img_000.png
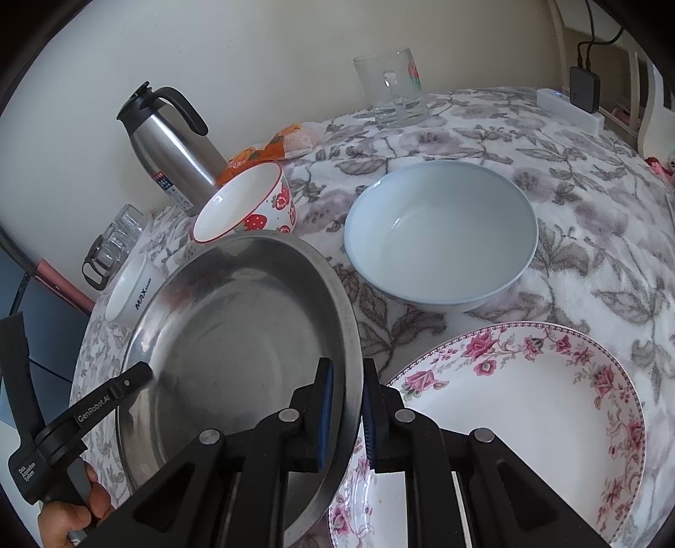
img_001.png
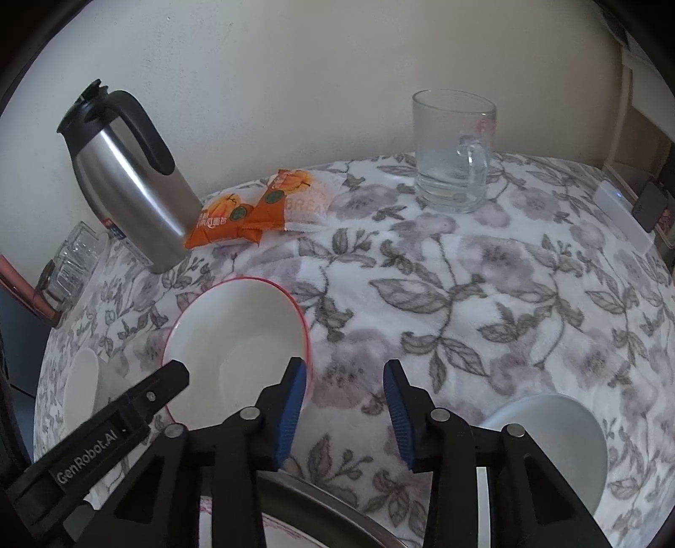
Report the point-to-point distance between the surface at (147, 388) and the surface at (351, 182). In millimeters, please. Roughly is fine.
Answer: 297 mm
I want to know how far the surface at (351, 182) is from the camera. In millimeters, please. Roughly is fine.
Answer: 299 mm
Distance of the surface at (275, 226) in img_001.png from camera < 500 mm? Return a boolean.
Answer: True
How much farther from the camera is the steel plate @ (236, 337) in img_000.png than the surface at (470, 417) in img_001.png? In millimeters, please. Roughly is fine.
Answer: 33 mm
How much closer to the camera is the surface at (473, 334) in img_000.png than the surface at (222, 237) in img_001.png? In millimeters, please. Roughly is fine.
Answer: 145 mm
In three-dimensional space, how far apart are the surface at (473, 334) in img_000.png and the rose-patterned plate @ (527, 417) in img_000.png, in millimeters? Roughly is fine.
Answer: 62 mm
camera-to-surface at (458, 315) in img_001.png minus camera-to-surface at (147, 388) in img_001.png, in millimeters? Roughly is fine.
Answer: 86 mm
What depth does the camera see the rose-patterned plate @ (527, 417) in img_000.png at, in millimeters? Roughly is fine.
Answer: 105 mm
